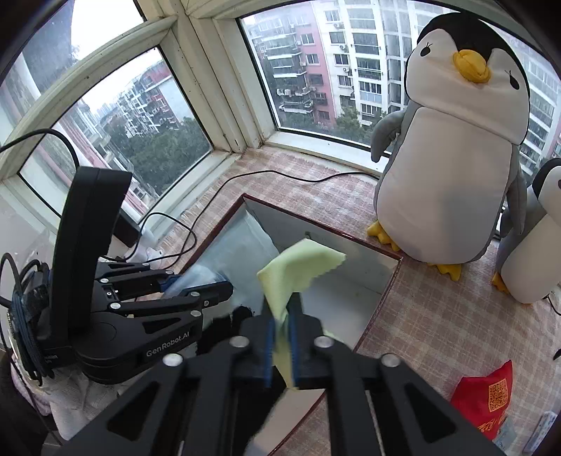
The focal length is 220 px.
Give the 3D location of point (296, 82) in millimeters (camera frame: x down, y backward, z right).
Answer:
(-303, -326, 28)

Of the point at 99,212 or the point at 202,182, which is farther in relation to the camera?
the point at 202,182

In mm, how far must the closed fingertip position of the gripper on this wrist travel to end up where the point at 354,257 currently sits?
111

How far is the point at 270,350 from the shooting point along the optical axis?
74 millimetres

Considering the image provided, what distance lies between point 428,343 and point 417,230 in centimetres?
13.8

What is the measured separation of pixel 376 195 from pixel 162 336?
287mm

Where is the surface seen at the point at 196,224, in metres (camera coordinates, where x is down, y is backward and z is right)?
(-0.037, -0.396, -0.165)

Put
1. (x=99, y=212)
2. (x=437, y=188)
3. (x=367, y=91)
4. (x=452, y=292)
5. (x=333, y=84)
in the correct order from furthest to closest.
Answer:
(x=333, y=84) > (x=367, y=91) > (x=452, y=292) > (x=437, y=188) > (x=99, y=212)

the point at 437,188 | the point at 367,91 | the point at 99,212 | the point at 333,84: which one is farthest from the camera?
the point at 333,84

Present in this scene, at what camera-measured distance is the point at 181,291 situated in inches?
5.98

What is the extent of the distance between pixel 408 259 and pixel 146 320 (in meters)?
0.297

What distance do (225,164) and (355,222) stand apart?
1.066 feet

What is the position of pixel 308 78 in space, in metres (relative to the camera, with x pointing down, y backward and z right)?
(-0.296, -0.303, 0.049)

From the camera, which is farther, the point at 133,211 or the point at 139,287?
the point at 133,211

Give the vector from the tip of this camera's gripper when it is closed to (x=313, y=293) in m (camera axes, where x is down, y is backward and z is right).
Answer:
(0.027, -0.140, 0.039)

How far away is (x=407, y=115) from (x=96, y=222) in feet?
0.842

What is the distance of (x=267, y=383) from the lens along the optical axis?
0.062m

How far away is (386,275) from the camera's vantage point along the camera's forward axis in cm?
19.8

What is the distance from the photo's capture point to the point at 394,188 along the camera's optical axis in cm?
21.4

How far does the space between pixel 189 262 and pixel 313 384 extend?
19.6cm

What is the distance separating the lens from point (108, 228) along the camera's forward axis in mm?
69

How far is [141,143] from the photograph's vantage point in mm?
336

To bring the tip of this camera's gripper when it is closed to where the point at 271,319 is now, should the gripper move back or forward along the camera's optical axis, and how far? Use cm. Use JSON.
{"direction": "back", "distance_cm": 3.3}

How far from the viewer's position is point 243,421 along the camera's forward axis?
7.49 inches

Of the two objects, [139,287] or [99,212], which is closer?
[99,212]

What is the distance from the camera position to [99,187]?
2.42 inches

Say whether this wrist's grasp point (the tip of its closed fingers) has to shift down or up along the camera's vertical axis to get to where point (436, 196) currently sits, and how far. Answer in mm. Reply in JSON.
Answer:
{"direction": "up", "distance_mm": 82}
